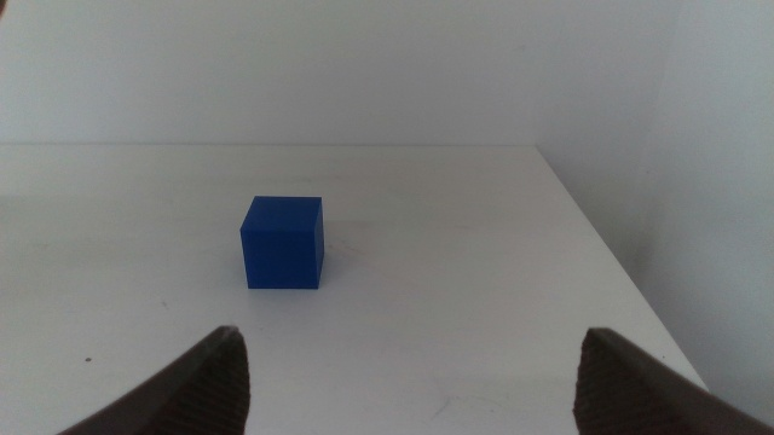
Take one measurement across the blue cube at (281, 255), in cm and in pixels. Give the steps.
True size ≈ 6.8 cm
Opposite edges: (281, 197), (281, 288)
Apparent size = 288 - 197 = 91 px
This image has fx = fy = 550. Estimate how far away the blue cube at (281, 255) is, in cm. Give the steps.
Distance = focal length · true size / apparent size = 550 · 6.8 / 91 = 41.1 cm
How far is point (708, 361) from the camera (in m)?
0.556
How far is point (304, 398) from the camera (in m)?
0.317
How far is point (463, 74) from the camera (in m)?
0.628
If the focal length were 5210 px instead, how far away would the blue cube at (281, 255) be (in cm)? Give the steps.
Distance = focal length · true size / apparent size = 5210 · 6.8 / 91 = 389.3 cm
